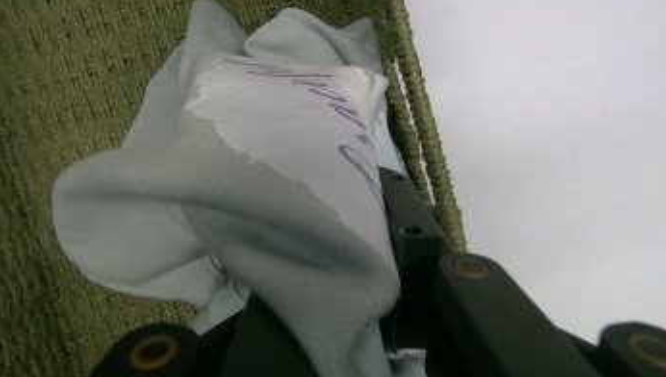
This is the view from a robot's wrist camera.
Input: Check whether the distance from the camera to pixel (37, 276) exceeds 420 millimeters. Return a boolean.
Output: False
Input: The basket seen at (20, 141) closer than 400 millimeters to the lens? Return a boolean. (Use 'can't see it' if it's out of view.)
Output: True
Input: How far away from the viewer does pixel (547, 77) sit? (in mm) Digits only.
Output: 294
